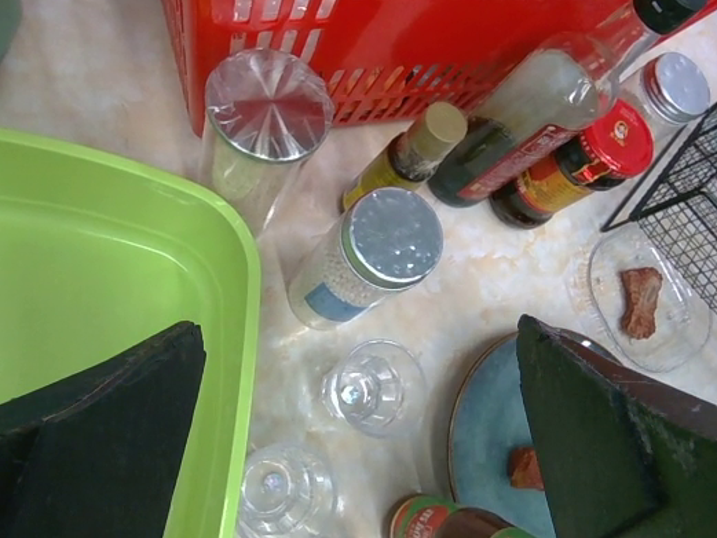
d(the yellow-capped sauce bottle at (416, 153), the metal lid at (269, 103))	10.2 centimetres
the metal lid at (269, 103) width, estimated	6.6 centimetres
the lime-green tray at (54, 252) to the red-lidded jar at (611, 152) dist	40.2 centimetres
